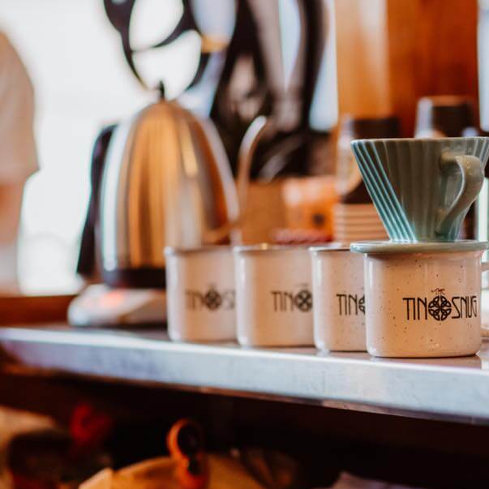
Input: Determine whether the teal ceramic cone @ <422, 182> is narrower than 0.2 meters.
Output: yes
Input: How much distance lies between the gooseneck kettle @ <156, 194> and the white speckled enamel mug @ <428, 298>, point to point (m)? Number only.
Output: 0.65
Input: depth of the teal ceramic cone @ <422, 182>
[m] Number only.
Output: 1.40
